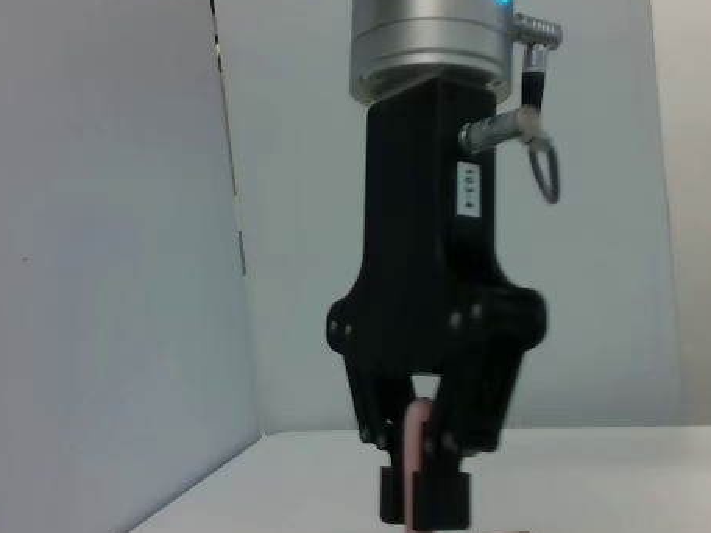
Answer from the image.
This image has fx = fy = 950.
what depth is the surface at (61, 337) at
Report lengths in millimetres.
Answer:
About 657 millimetres.
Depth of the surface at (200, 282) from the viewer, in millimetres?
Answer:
About 854 millimetres.
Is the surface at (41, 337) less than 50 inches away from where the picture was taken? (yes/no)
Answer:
Yes.
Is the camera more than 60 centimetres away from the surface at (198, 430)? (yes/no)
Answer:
Yes.
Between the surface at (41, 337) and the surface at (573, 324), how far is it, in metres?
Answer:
About 0.476 metres.
